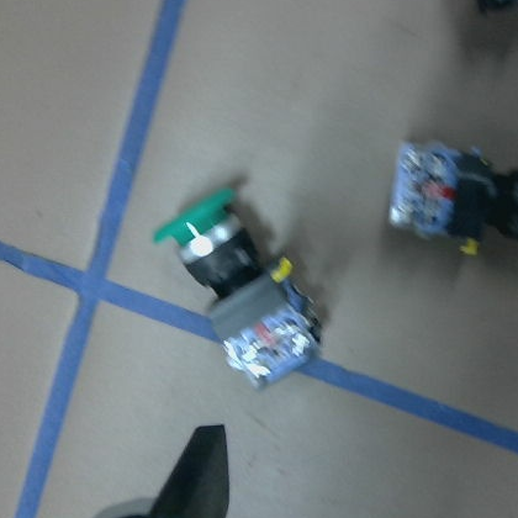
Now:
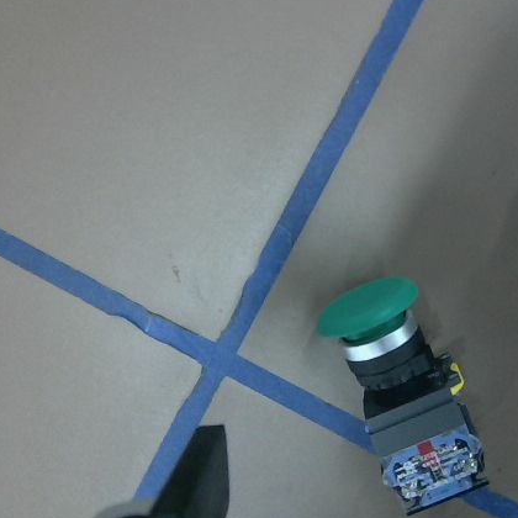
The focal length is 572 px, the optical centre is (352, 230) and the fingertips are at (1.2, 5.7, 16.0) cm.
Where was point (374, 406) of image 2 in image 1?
[218, 303]
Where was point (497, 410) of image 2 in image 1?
[337, 297]
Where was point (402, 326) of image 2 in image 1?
[221, 224]
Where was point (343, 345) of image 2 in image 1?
[178, 251]
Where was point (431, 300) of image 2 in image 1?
[264, 211]
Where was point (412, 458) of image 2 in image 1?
[250, 340]
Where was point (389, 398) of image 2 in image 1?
[226, 292]
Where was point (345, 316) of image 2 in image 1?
[173, 224]
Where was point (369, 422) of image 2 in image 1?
[211, 315]
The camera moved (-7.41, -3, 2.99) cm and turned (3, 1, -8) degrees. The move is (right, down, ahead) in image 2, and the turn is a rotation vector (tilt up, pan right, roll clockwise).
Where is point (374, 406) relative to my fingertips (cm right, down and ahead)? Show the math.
In image 1: (218, 303)
Lens distortion: small
Without the rotation = (218, 303) rotated by (-3, -1, 8) degrees = (195, 314)
Disparity in x = 195 - 374 = -179 px
Pixels from centre = 195 - 352 = -157 px
Depth = (focal length * move right - pixels from centre * move ahead) / disparity = (572 * (-7.41) - (-157) * 2.99) / (-179) = (-4238.52 - (-469.43)) / (-179) = -3769.09 / (-179) = 21.1 cm
Right of the camera = (x - centre x) * depth / focal length = (374 - 352) * 21.1 / 572 = 0.8 cm
Down from the camera = (y - centre y) * depth / focal length = (406 - 230) * 21.1 / 572 = 6.5 cm
From the fingertips = (right, down, depth) - fingertips = (0.8, 6.5, 21.1) - (1.2, 5.7, 16.0) = (-0.4, 0.8, 5.1) cm
Between the fingers? no
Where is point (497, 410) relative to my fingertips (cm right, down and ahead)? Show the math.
In image 1: (337, 297)
Lens distortion: small
Without the rotation = (337, 297) rotated by (-3, -1, 8) degrees = (316, 324)
Disparity in x = 316 - 497 = -181 px
Pixels from centre = 316 - 352 = -36 px
Depth = (focal length * move right - pixels from centre * move ahead) / disparity = (572 * (-7.41) - (-36) * 2.99) / (-181) = (-4238.52 - (-107.64)) / (-181) = -4130.88 / (-181) = 22.8 cm
Right of the camera = (x - centre x) * depth / focal length = (497 - 352) * 22.8 / 572 = 5.8 cm
Down from the camera = (y - centre y) * depth / focal length = (410 - 230) * 22.8 / 572 = 7.2 cm
From the fingertips = (right, down, depth) - fingertips = (5.8, 7.2, 22.8) - (1.2, 5.7, 16.0) = (4.6, 1.5, 6.8) cm
Between the fingers? no
